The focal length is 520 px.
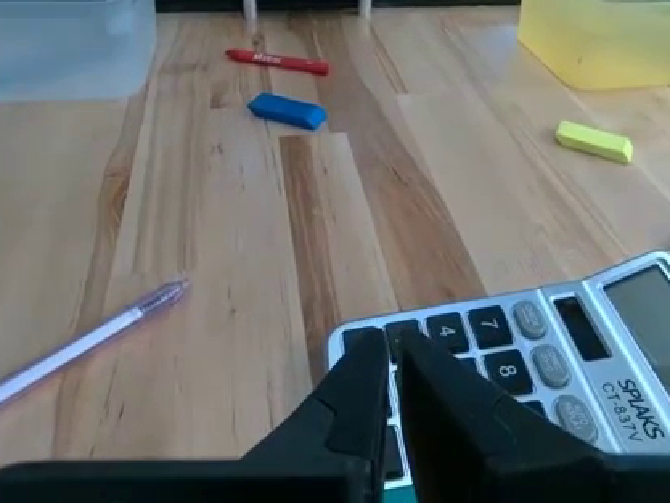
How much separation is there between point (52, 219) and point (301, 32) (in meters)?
0.28

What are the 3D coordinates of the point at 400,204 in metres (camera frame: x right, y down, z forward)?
(0.037, -0.026, 0.292)

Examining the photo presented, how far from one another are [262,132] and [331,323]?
162mm

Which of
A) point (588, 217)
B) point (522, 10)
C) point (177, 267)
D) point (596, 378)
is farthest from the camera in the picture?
point (522, 10)

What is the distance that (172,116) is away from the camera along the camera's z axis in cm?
35.2

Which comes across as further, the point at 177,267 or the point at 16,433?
the point at 177,267

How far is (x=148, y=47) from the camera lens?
404 mm

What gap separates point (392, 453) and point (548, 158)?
0.755 ft

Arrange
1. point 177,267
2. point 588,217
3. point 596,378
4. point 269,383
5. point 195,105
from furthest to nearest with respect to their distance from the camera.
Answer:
point 195,105 > point 588,217 > point 177,267 > point 269,383 > point 596,378

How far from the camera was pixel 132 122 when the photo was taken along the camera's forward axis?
1.128 feet

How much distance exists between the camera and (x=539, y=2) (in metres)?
0.42

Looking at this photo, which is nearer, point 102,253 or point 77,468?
point 77,468

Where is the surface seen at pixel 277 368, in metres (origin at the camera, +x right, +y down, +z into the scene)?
(-0.023, 0.048, 0.212)

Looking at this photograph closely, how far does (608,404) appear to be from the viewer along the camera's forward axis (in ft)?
0.57

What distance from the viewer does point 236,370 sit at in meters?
0.21

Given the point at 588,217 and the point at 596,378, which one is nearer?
the point at 596,378

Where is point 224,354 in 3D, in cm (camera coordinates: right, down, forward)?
(-4.6, 4.3, 21.7)

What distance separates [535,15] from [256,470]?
474 mm

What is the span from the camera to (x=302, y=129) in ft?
1.13

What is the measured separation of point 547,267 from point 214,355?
166mm

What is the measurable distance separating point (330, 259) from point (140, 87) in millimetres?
219

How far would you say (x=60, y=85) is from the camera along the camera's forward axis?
0.35m

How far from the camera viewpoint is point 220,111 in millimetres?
358
